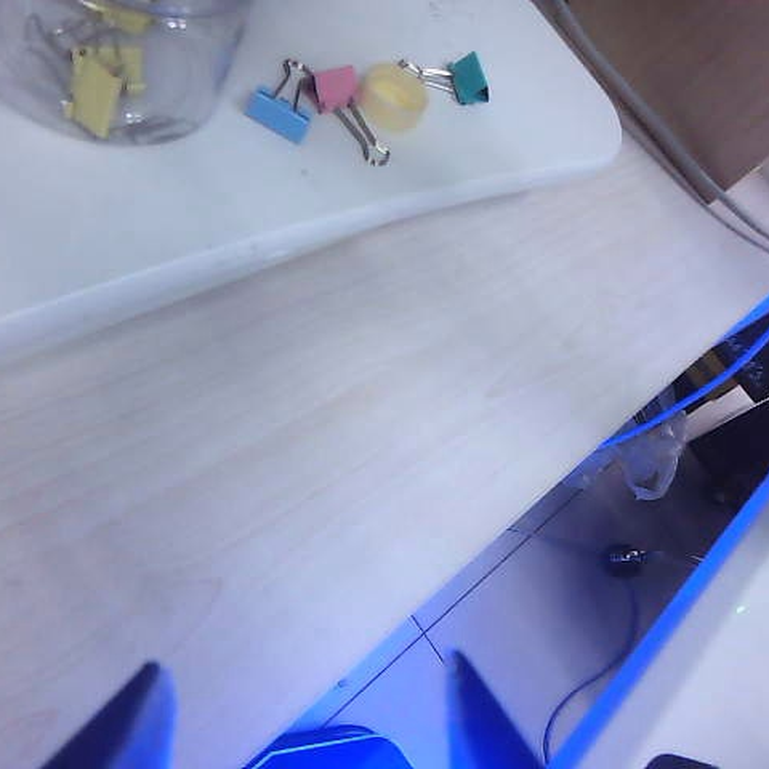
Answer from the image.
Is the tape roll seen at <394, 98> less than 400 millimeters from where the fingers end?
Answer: Yes.
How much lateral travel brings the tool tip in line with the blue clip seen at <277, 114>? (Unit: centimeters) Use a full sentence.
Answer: The sideways correction needed to align the end effector with the blue clip seen at <277, 114> is 4 centimeters to the left.
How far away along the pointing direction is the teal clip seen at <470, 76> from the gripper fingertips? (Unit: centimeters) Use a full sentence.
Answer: The along-axis distance from the fingertips to the teal clip seen at <470, 76> works out to 35 centimeters.
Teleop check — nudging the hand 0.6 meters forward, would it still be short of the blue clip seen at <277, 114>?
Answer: No.
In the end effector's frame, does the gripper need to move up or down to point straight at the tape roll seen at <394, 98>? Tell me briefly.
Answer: The gripper should go up.
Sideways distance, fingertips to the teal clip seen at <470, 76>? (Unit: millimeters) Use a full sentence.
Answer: The side-to-side move that centers the gripper on the teal clip seen at <470, 76> is 54 millimeters to the right.
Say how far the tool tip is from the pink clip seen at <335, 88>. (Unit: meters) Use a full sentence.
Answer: From the end effector fingertips to the pink clip seen at <335, 88> it is 0.29 meters.
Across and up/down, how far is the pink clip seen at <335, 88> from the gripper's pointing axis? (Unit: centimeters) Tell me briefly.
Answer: Go 1 centimeter to the left and 4 centimeters up.
